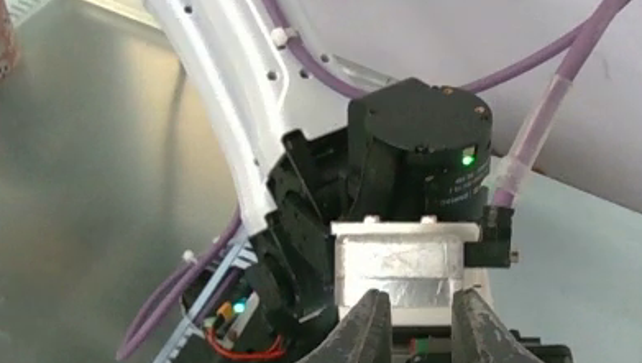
<question>How far does the point at (x=91, y=289) lie from the point of view of this shot (centimeters)? Format: JSON</question>
<answer>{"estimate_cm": 60.9}</answer>
<question>So how far is the point at (x=585, y=301) from the point at (x=567, y=201) (centimeters)? Format: JSON</question>
<answer>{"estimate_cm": 11.9}</answer>
<question>Between the point at (x=585, y=301) and the point at (x=268, y=10), what's closest to the camera? Format: JSON</question>
<answer>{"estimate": "point at (x=268, y=10)"}</answer>
<question>Roughly how far is the point at (x=603, y=41) from the point at (x=91, y=289) in the actual scene (centimeters)? Format: JSON</question>
<answer>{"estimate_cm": 50.5}</answer>
<question>which one is more distant the point at (x=567, y=201) or the point at (x=526, y=355)
Format: JSON</question>
<answer>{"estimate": "point at (x=567, y=201)"}</answer>
<question>Give me the range from the camera to the point at (x=266, y=115). Report lengths in centimeters. Format: JSON</question>
<answer>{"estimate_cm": 41.3}</answer>
